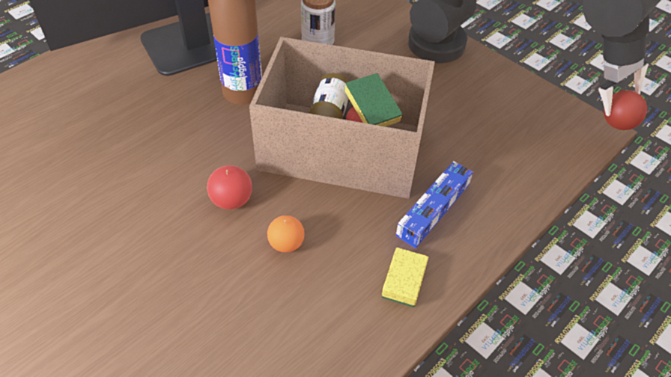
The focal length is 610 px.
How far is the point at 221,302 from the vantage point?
1.009 metres

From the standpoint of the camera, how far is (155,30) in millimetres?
1439

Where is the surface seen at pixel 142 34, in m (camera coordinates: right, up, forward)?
(-0.452, 0.363, 1.429)

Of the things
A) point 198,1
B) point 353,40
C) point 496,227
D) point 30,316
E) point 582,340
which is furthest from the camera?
point 582,340

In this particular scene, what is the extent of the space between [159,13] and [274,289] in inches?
26.94

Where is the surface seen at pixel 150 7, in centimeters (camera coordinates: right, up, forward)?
(-39.5, 38.7, 130.3)

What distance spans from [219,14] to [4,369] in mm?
695

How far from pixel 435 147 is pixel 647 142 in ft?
4.340

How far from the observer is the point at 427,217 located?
1.078 metres

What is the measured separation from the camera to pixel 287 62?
121.5cm

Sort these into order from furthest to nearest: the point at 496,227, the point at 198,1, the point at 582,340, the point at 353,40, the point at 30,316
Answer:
the point at 582,340, the point at 353,40, the point at 198,1, the point at 496,227, the point at 30,316

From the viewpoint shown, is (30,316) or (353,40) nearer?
(30,316)

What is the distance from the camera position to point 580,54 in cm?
249.0

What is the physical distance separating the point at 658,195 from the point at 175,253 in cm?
167.3

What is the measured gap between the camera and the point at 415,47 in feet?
4.603

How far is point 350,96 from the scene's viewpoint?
1.130m

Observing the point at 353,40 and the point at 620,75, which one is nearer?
the point at 620,75

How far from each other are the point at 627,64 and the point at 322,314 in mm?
713

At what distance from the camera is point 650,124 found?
2.247 metres

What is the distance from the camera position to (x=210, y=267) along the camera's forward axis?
105.0 cm

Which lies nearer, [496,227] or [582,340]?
[496,227]

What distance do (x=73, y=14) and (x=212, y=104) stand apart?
0.323 m

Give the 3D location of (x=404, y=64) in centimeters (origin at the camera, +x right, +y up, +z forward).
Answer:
(13.0, 23.5, 115.7)
